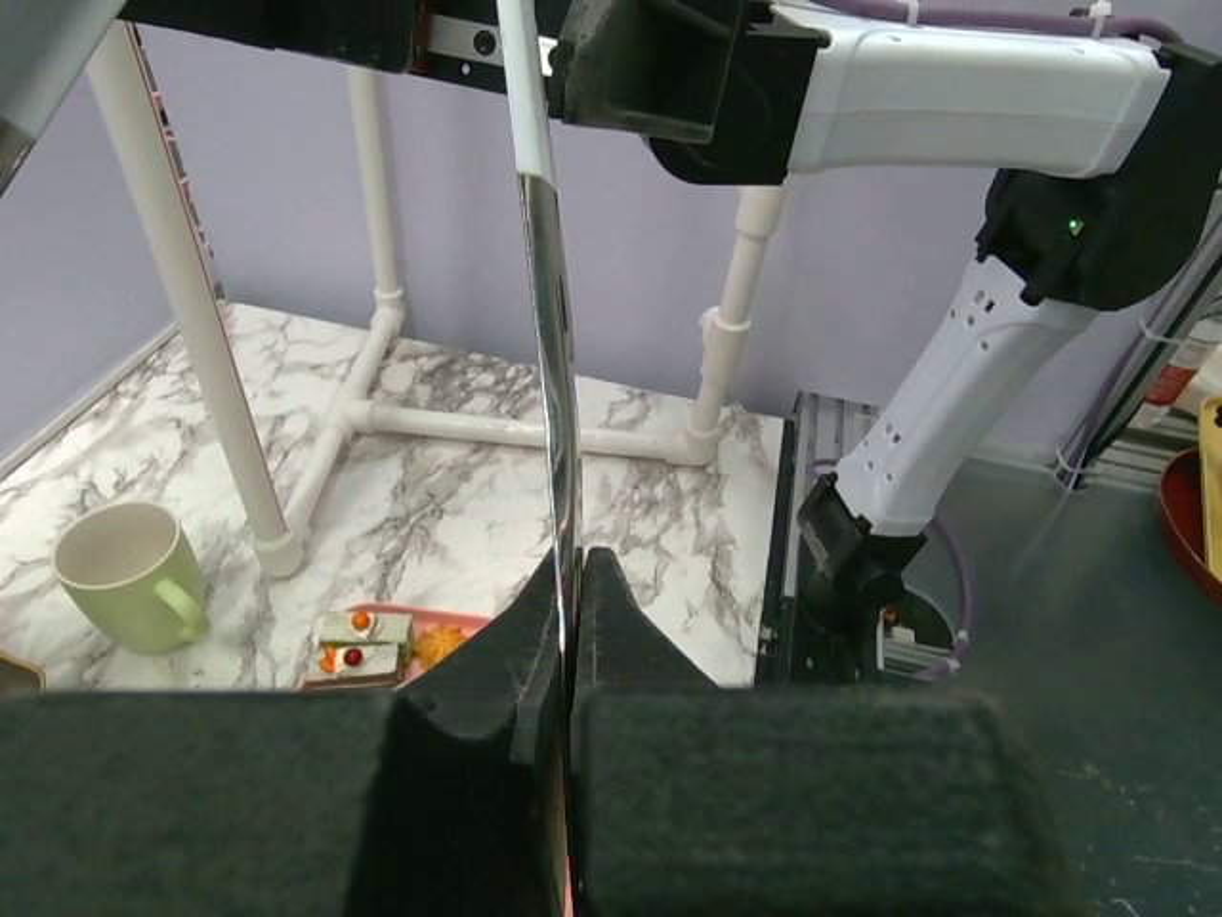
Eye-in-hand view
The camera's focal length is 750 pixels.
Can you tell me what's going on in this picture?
A dark gripper holds a shiny metal utensil with a white handle above a work surface with a green mug and a pink tray of cake-like items, while a white and black robot arm stands to the right.
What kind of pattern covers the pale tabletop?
Grey-veined white marble look
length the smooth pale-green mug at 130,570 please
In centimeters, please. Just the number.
12.0
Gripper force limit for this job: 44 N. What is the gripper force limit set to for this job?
The gripper force limit is set to 44 N.
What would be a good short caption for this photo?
Robot workspace with mug and cakes
